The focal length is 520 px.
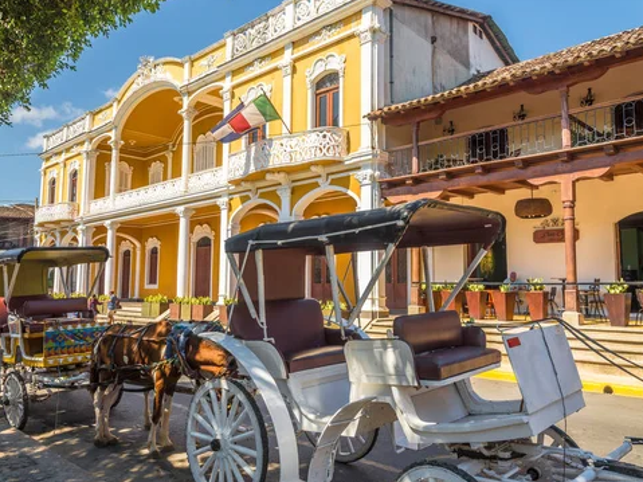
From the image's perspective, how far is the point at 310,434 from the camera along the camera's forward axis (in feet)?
18.5

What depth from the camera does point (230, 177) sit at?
16731 millimetres

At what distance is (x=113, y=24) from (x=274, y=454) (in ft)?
19.0

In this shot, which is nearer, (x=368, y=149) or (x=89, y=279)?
(x=368, y=149)

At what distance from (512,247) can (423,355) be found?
475 inches

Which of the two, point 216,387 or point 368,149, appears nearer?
point 216,387

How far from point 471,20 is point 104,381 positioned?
17.9 metres

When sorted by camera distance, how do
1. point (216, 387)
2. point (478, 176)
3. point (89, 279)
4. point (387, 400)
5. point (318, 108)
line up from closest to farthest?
point (387, 400) < point (216, 387) < point (478, 176) < point (318, 108) < point (89, 279)

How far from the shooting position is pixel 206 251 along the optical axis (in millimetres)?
23045

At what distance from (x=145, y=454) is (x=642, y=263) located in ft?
41.0

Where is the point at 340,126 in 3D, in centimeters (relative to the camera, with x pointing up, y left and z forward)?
(330, -54, 1489)

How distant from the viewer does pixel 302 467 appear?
4.95m

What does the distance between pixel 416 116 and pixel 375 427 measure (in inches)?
413

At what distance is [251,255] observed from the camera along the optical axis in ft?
15.2

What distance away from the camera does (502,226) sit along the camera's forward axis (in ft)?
14.8

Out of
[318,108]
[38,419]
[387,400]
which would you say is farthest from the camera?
[318,108]

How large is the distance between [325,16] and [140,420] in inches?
491

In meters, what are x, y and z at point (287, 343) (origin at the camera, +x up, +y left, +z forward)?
(-0.96, 0.32, 4.89)

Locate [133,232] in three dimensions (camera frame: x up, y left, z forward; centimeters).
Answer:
(42, 968, 2626)

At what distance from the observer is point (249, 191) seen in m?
17.1

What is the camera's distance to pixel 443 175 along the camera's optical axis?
12721mm

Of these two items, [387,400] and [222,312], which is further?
[222,312]

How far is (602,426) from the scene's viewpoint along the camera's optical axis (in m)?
6.49
